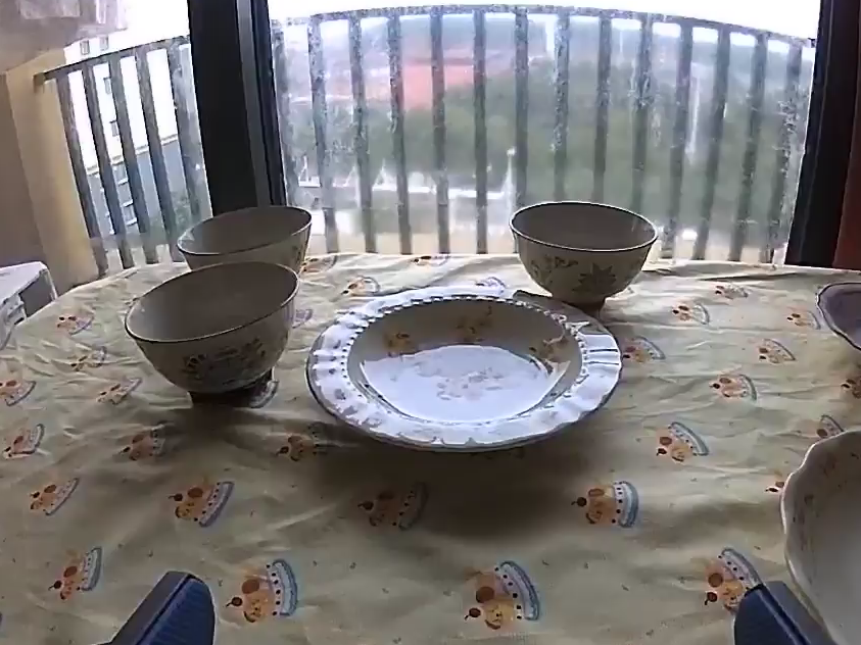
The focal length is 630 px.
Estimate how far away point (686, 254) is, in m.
0.822
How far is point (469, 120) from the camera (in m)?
0.752
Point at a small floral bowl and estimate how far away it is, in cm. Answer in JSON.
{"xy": [222, 304], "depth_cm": 45.2}
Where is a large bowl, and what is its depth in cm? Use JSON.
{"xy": [239, 230], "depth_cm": 57.4}
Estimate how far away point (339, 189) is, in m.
0.810
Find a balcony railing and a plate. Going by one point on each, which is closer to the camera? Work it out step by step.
Balcony railing: pixel (568, 101), depth ~ 72.8 cm
Plate: pixel (426, 368), depth ~ 45.0 cm
Comparison: 45.0 < 72.8
Closer to the camera: plate
